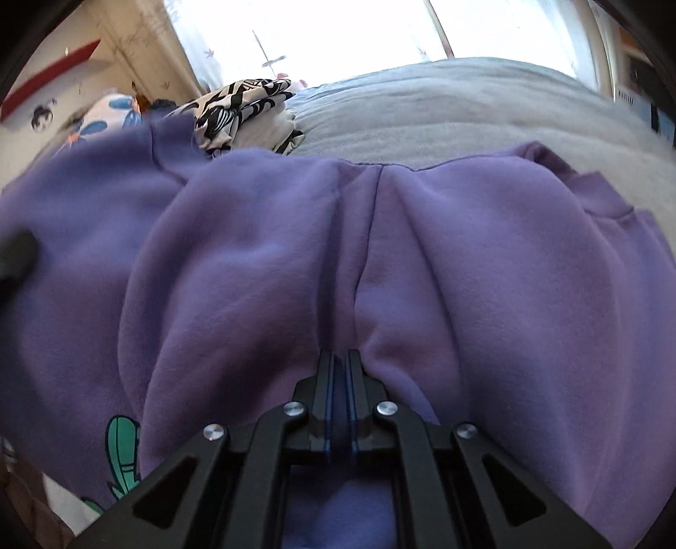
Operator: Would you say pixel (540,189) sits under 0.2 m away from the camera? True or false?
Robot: true
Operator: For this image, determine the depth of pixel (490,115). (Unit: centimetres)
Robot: About 28 cm from the camera.
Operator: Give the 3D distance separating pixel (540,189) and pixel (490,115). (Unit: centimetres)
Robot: Estimated: 31 cm.
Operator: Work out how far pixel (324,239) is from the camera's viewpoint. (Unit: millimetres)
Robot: Looks like 130 mm.
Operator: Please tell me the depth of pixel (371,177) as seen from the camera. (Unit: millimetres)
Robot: 158 mm or so.
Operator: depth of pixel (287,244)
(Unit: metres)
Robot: Depth: 0.12 m.
